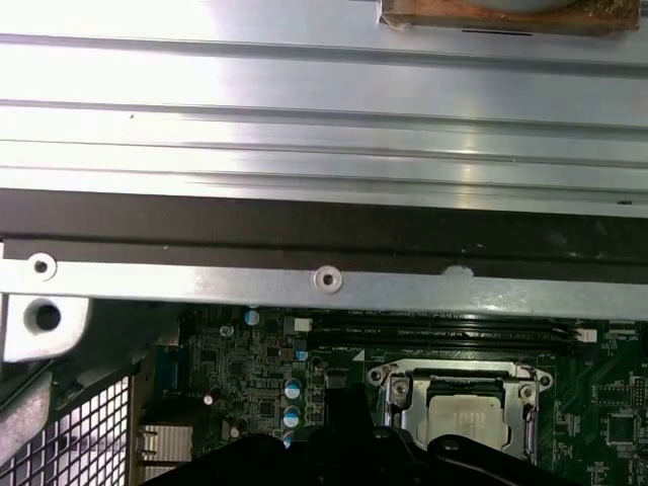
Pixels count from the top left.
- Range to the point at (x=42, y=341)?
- Roughly 2.8 inches from the viewpoint.
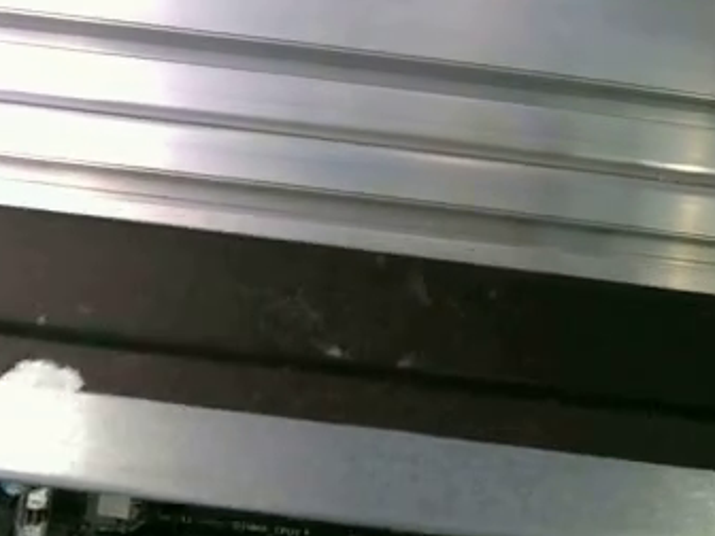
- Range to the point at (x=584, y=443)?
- Roughly 2.2 inches from the viewpoint.
